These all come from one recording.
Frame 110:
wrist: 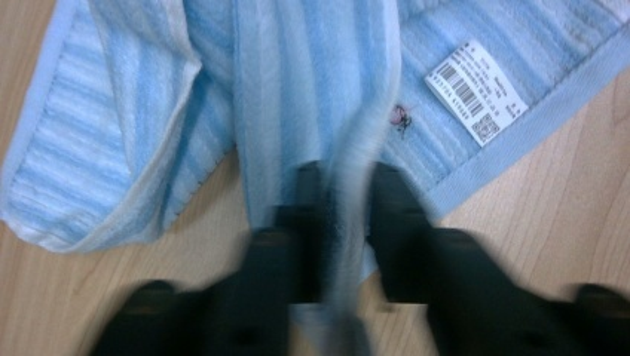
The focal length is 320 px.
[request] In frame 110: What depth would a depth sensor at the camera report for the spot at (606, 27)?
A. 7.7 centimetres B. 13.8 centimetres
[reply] B
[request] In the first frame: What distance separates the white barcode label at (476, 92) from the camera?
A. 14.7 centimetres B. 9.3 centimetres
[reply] A
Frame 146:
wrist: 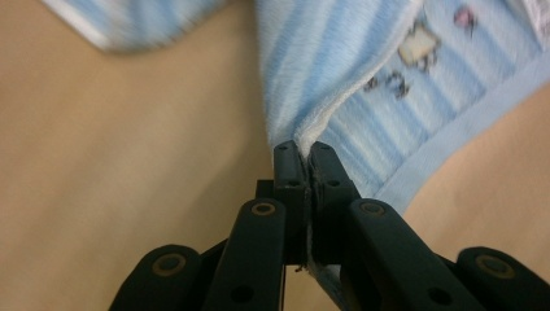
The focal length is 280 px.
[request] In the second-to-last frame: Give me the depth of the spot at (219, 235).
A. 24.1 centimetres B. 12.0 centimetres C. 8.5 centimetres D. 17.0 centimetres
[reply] D
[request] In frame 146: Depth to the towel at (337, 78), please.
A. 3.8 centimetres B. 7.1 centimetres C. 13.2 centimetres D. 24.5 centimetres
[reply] C
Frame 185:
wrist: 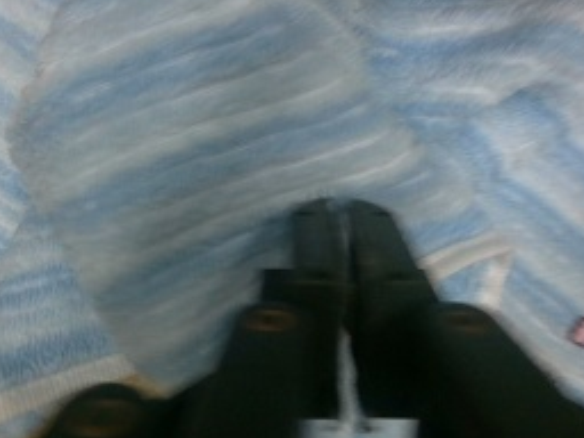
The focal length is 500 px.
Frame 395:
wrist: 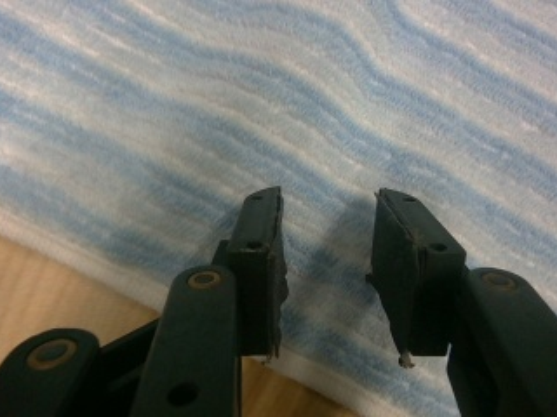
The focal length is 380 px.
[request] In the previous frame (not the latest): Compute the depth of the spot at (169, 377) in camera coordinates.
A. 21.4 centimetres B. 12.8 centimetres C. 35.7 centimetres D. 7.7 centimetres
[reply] B
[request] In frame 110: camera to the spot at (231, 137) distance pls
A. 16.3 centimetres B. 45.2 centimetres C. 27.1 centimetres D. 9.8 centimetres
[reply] A
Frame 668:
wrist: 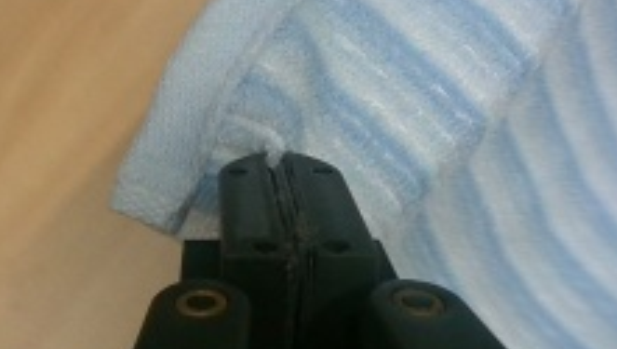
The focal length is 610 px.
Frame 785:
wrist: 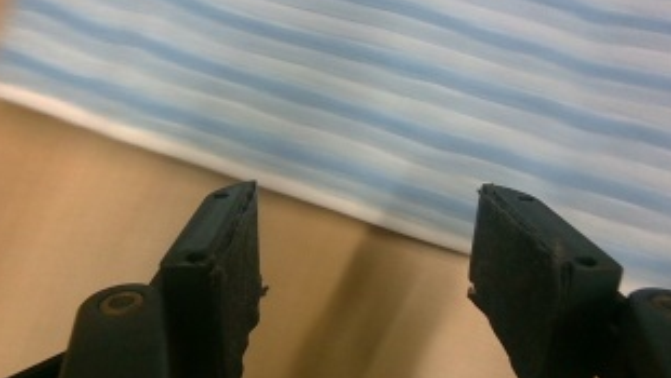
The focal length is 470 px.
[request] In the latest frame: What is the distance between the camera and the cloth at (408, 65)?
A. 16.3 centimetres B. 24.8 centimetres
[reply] A
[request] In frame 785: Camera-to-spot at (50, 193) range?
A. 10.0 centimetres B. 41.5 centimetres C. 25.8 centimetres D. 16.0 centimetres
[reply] D
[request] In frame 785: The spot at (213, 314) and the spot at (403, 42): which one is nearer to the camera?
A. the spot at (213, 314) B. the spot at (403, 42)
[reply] A
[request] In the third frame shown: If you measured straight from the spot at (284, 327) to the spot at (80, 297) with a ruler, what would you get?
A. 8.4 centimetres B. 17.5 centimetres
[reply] A
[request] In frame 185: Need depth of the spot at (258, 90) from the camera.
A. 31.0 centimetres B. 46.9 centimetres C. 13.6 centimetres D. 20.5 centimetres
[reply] C
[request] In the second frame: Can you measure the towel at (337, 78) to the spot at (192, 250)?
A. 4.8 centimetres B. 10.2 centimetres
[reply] B
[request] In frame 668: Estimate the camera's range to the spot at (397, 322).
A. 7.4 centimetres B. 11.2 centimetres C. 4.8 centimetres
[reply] A
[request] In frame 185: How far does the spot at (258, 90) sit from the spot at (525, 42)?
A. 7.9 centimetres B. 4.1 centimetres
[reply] A
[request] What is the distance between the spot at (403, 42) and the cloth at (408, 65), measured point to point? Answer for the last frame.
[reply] 0.9 centimetres.
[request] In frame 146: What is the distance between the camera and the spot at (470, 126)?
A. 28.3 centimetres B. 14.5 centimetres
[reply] B
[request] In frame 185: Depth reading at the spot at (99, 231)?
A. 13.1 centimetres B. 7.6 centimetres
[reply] A
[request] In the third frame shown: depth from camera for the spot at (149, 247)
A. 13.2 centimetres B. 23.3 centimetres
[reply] A
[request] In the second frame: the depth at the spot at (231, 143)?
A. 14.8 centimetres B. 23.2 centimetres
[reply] A
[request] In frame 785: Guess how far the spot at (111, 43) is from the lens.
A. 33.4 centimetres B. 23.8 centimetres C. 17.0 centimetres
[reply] C
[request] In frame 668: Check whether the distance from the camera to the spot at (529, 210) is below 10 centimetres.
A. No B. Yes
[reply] A
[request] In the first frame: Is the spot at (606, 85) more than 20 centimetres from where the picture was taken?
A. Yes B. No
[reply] B
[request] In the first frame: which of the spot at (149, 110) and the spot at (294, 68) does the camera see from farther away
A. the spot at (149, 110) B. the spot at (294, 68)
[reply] A
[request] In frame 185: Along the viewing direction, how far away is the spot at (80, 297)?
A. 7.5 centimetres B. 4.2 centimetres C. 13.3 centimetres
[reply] C
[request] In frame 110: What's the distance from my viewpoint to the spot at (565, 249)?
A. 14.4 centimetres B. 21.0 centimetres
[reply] A
